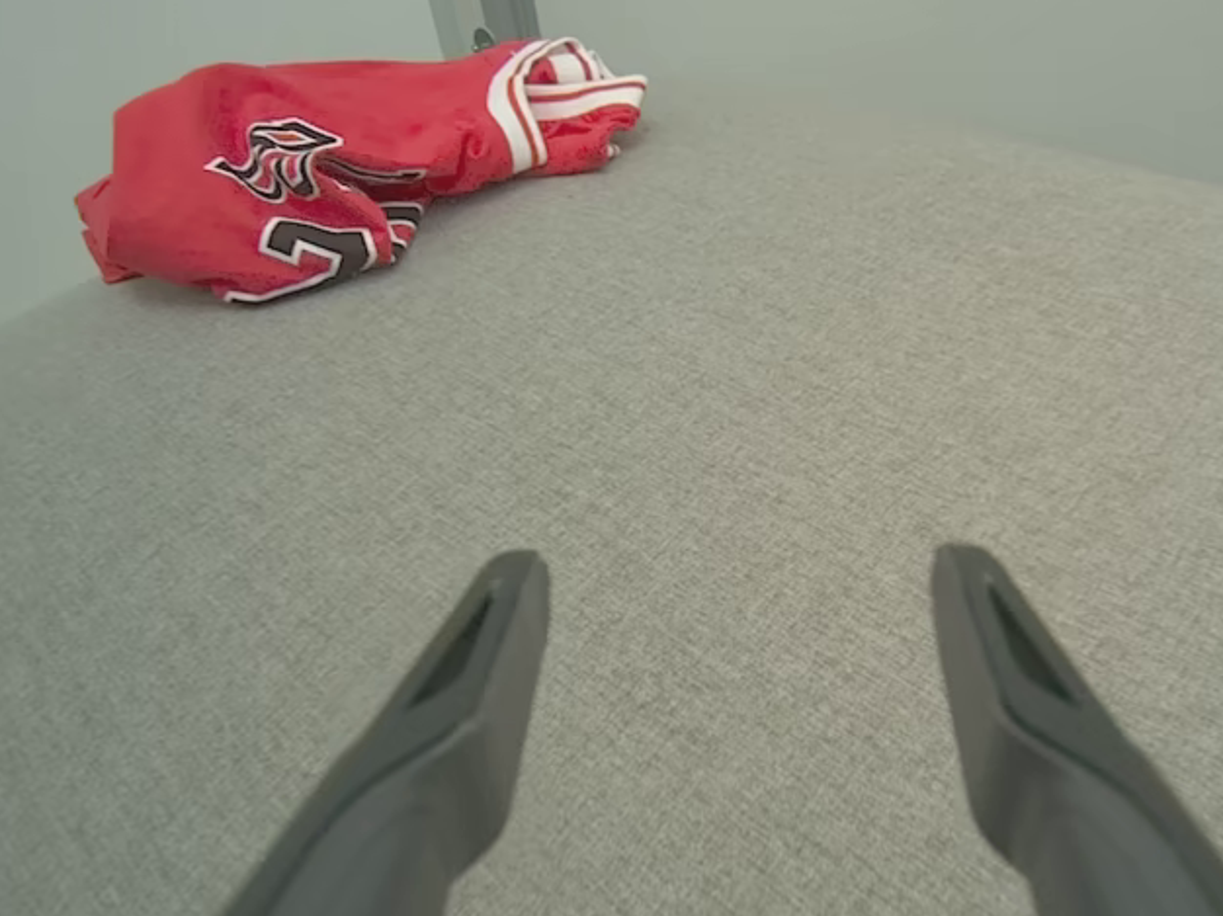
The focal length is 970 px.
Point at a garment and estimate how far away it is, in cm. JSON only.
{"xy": [282, 163], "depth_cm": 37.1}
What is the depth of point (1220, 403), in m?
0.268
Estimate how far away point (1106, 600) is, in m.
0.221
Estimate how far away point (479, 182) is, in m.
0.415
